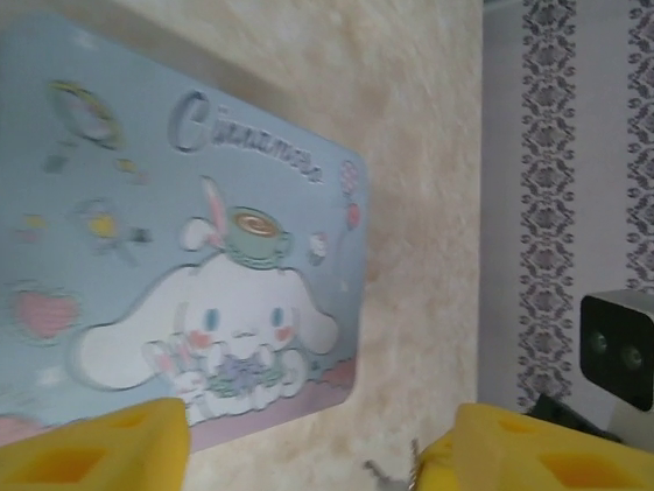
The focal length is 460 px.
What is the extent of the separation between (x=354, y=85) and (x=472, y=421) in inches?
13.39

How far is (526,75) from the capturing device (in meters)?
0.694

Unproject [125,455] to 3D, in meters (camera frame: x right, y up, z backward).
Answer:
(-0.030, -0.031, -0.066)

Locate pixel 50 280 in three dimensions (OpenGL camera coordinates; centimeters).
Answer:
(-7.3, -0.9, -11.9)

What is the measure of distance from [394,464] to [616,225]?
439 millimetres

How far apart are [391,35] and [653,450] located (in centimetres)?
38.0

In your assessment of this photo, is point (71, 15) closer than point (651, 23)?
Yes

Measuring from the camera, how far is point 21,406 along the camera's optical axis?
113mm

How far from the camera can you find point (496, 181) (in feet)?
2.329

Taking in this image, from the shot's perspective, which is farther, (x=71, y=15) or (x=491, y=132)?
(x=491, y=132)

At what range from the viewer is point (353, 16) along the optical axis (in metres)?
0.381

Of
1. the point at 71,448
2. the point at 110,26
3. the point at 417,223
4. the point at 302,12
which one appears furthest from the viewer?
the point at 417,223

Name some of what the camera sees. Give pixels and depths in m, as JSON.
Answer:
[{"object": "tin", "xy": [127, 205], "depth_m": 0.137}]

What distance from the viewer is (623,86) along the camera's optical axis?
24.49 inches

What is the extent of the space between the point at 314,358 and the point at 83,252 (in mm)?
117

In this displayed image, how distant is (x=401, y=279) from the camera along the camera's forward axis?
1.475 feet

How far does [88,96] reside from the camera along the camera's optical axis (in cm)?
12.7

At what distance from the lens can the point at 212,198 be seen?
16.3 cm
